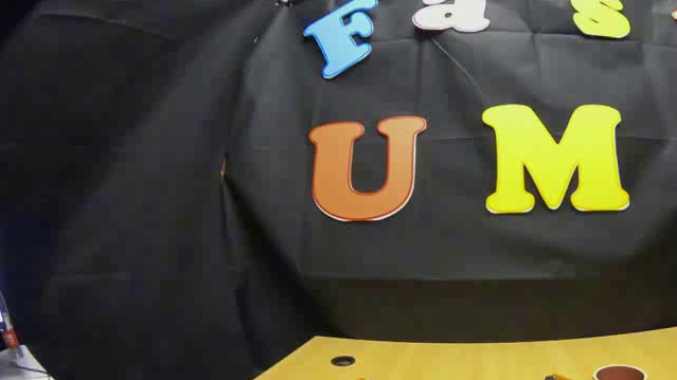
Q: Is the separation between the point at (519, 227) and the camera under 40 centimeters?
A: no
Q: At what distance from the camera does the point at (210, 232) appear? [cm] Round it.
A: 87 centimeters
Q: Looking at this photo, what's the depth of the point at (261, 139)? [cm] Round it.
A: 93 centimeters
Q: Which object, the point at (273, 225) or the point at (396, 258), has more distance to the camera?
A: the point at (273, 225)
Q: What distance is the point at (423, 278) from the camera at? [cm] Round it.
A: 70 centimeters
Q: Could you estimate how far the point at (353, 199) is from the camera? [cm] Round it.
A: 80 centimeters
